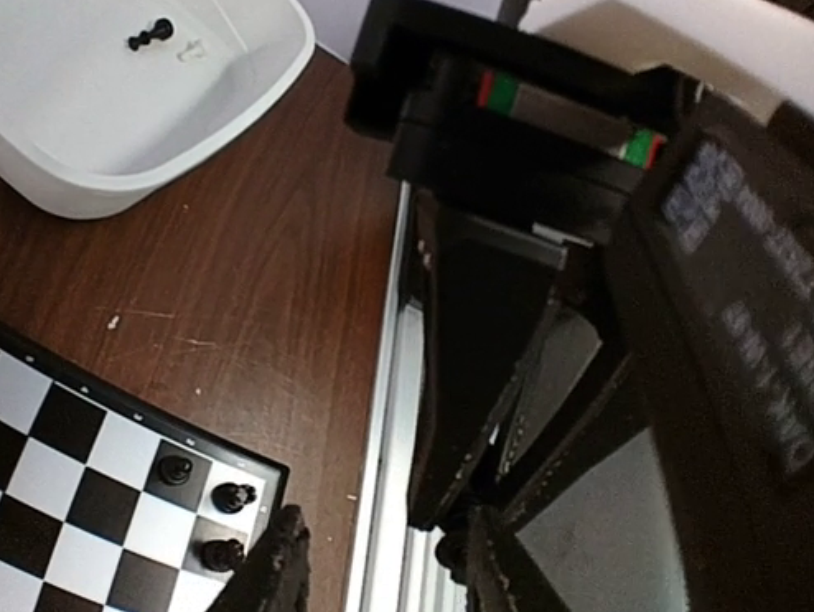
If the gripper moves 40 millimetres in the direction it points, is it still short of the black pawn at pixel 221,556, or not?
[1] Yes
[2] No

[1]

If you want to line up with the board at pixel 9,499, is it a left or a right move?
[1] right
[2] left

[2]

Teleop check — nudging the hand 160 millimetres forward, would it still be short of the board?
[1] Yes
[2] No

[2]

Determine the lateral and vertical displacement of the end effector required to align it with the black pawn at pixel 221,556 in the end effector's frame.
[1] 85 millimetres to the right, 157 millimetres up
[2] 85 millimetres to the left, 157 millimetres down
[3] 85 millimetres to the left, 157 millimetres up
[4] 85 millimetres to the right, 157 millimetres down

[2]

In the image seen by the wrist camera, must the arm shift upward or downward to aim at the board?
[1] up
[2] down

[2]

